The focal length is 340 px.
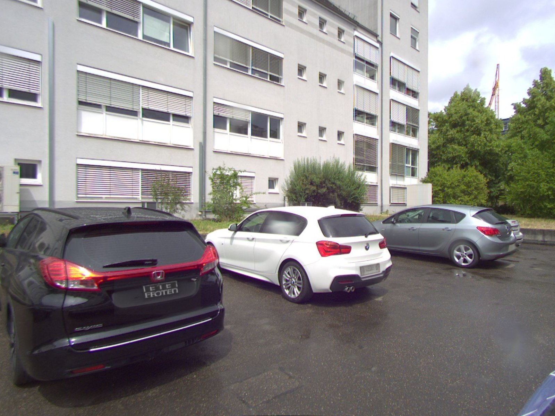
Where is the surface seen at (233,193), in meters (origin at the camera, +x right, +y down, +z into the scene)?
(-2.02, -0.64, 16.10)

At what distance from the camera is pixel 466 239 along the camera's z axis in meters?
8.49

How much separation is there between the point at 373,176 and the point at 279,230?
18879mm

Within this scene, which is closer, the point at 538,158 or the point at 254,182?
the point at 254,182

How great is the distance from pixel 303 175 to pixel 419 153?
1775cm

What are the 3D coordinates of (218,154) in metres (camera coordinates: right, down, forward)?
(-2.64, -2.27, 15.34)

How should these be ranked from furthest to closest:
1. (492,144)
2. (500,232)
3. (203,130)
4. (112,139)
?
(492,144) > (203,130) > (112,139) > (500,232)

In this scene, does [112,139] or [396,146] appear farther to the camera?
[396,146]

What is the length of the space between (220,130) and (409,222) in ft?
31.3

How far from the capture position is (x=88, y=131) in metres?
12.2

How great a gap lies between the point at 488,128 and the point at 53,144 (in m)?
36.5

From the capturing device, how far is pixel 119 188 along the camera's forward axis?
41.9 ft

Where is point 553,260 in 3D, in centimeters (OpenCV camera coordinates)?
(746, 136, 917)

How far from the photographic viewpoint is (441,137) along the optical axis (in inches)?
1354

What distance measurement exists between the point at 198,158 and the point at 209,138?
104 centimetres

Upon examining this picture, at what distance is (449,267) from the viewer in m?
8.62

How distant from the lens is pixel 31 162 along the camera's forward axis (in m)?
11.1

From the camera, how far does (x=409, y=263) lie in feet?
28.0

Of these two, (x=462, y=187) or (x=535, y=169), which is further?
(x=462, y=187)

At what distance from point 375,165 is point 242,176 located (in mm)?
11314

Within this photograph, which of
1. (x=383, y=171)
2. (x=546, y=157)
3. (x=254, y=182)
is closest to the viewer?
(x=254, y=182)

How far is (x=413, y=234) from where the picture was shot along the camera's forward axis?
9.21 metres

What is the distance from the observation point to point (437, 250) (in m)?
8.73
